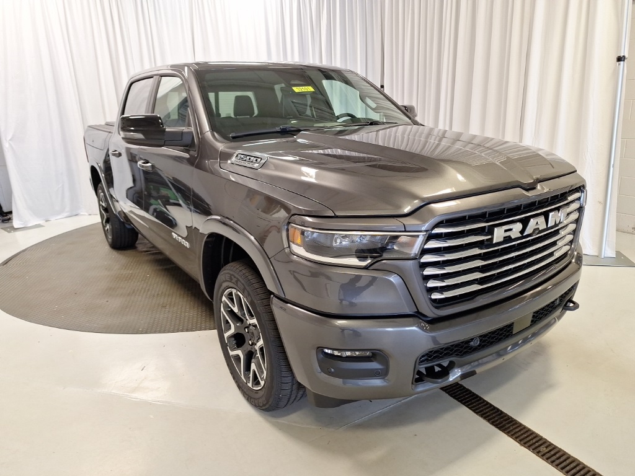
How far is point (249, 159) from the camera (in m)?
2.138
